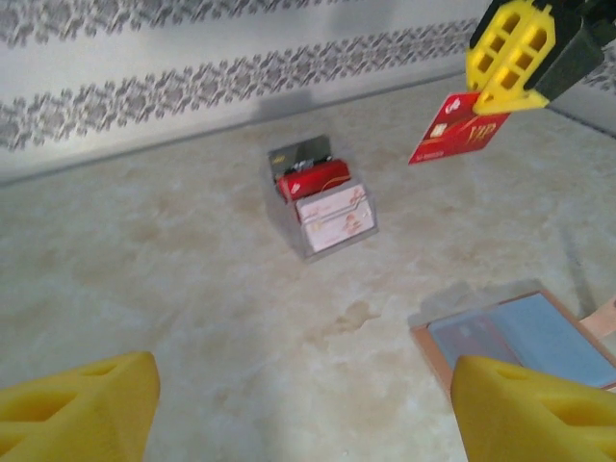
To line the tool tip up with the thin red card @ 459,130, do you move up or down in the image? up
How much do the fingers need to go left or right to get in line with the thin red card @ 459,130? right by 4.0 in
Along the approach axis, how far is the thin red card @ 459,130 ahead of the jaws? 7.3 in
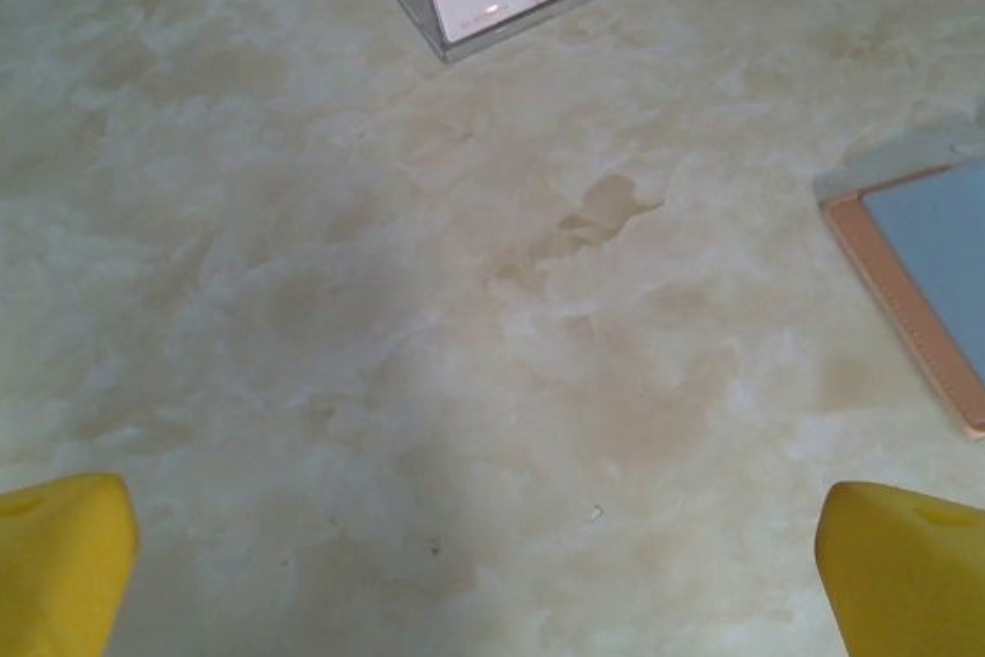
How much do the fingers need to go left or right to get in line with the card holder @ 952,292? right by 7.2 in
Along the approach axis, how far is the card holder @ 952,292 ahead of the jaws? 6.3 in
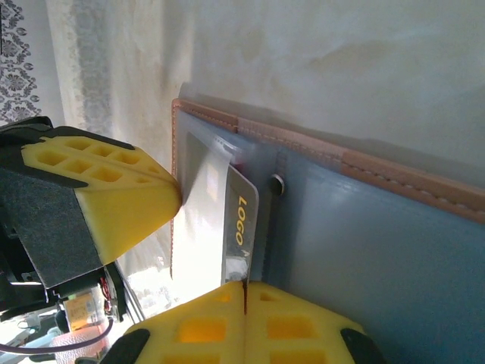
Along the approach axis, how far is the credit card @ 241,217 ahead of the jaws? 0.4 in
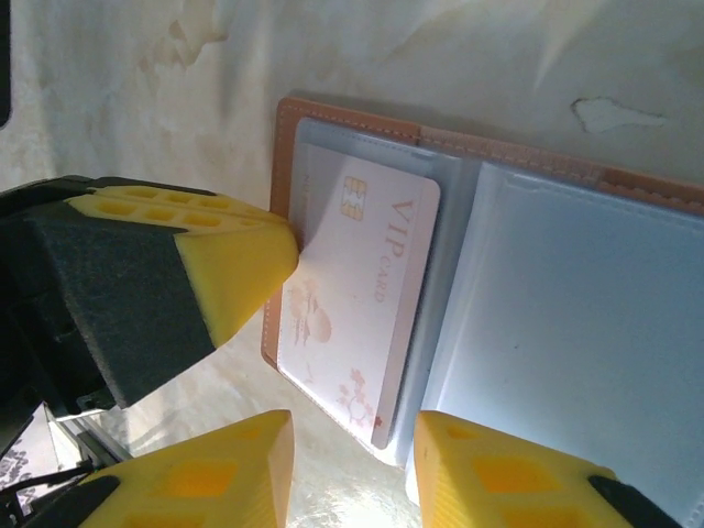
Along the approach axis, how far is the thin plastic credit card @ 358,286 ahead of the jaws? 1.7 in
